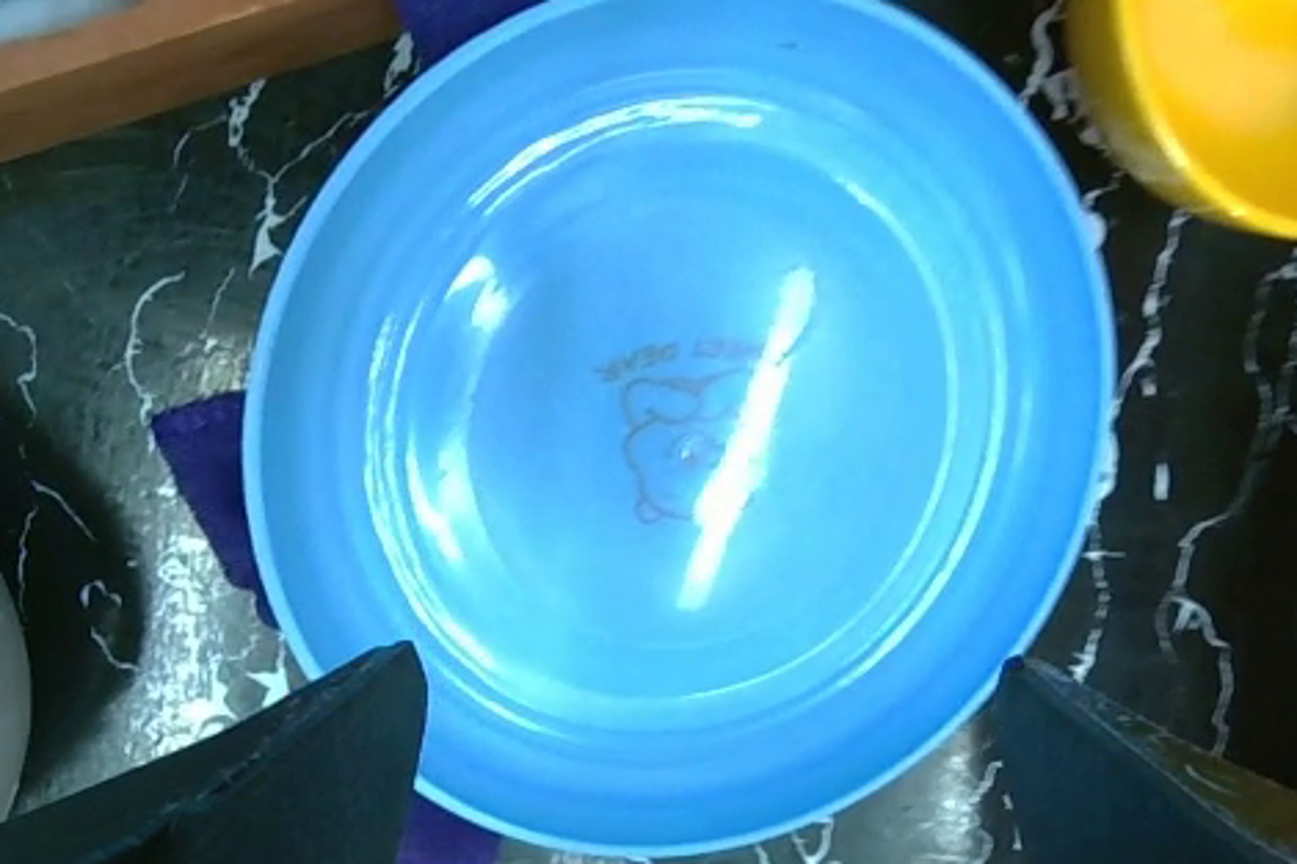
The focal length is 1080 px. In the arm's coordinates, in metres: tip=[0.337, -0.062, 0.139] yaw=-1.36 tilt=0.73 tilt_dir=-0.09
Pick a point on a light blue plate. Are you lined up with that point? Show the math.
Light blue plate: pixel (680, 404)
Where the gripper would land if it went straight down: (599, 547)
Offset right in the image ~ 0.018 m
Offset up in the image ~ 0.034 m
Image right, in the arm's axes = (cos(yaw), sin(yaw)) = (cos(-1.36), sin(-1.36)) = (0.209, -0.978)
Image up, in the arm's axes = (-sin(yaw), cos(yaw)) = (0.978, 0.209)
Move = offset right * image right + offset up * image up = 0.018 * (0.209, -0.978) + 0.034 * (0.978, 0.209) = (0.037, -0.010) m
New position = tip + move = (0.337, -0.062) + (0.037, -0.010) = (0.374, -0.072) m
Distance to move = sqrt(0.037**2 + (-0.010)**2) = 0.038 m
Lined up (within 0.02 m)? 0.038 >= 0.02, so no
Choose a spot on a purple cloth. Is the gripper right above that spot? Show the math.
Purple cloth: pixel (445, 854)
Where the gripper would land if it went straight down: (599, 547)
Offset right in the image ~ -0.038 m
Offset up in the image ~ -0.072 m
Image right, in the arm's axes = (cos(yaw), sin(yaw)) = (cos(-1.36), sin(-1.36)) = (0.209, -0.978)
Image up, in the arm's axes = (-sin(yaw), cos(yaw)) = (0.978, 0.209)
Move = offset right * image right + offset up * image up = -0.038 * (0.209, -0.978) + (-0.072) * (0.978, 0.209) = (-0.078, 0.022) m
New position = tip + move = (0.337, -0.062) + (-0.078, 0.022) = (0.259, -0.040) m
Distance to move = sqrt((-0.078)**2 + 0.022**2) = 0.081 m
Lined up (within 0.02 m)? 0.081 >= 0.02, so no
